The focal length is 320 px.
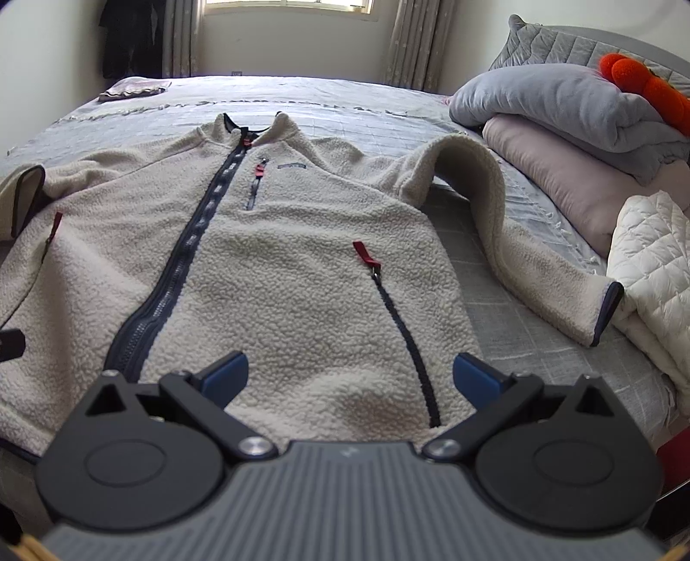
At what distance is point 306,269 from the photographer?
0.294 meters

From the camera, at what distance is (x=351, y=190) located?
1.392 ft

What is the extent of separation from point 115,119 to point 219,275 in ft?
2.822

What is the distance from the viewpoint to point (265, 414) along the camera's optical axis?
175 mm

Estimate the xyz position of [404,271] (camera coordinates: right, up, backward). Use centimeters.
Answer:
(5.5, 0.7, -31.7)

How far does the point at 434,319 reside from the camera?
274mm

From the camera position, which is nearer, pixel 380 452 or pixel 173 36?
pixel 380 452

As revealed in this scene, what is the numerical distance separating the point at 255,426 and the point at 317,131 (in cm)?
65.5

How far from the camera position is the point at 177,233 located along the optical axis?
1.025 ft

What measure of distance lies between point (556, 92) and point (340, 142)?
50.6 centimetres

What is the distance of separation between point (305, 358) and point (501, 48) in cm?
213.1

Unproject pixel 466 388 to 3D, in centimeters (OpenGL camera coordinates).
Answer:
(4.5, -4.2, -11.3)

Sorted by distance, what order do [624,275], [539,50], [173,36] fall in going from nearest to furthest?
1. [624,275]
2. [539,50]
3. [173,36]

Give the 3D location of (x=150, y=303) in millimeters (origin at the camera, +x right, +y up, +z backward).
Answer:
(-167, -21, -233)

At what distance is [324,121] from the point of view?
74.3cm

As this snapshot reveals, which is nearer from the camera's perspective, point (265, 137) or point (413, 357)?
point (413, 357)

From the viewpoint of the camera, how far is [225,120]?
21.62 inches

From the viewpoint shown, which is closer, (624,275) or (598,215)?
(624,275)

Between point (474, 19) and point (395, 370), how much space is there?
8.281ft

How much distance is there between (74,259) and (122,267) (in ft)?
0.176

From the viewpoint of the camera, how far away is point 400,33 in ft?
6.042

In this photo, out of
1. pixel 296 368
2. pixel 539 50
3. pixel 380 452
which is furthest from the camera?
pixel 539 50

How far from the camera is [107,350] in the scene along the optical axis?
0.162 meters
